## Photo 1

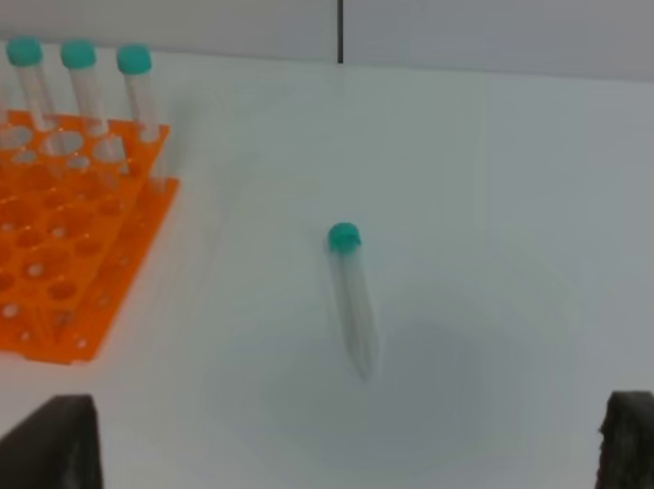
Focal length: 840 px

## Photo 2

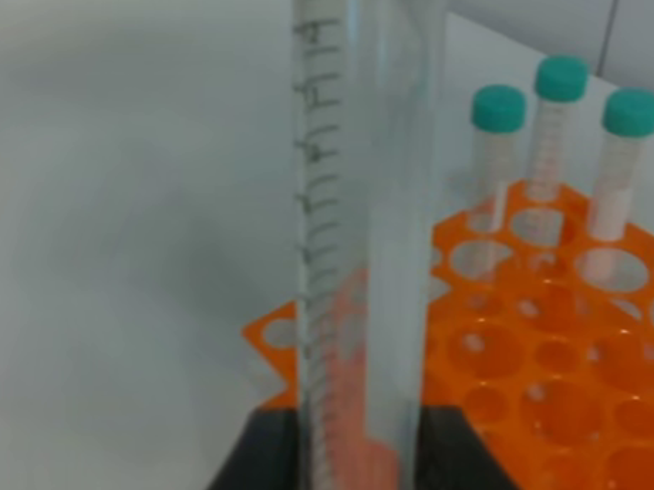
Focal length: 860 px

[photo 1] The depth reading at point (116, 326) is fifty centimetres.
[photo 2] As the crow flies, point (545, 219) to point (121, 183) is twenty-four centimetres.
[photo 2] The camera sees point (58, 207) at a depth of forty-seven centimetres.
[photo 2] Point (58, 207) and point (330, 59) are forty-one centimetres apart.
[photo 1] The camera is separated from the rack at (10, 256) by forty-eight centimetres.
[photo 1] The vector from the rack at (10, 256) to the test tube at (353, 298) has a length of twenty centimetres.
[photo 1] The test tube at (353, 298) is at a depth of fifty-one centimetres.
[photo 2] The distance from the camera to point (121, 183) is forty-nine centimetres.
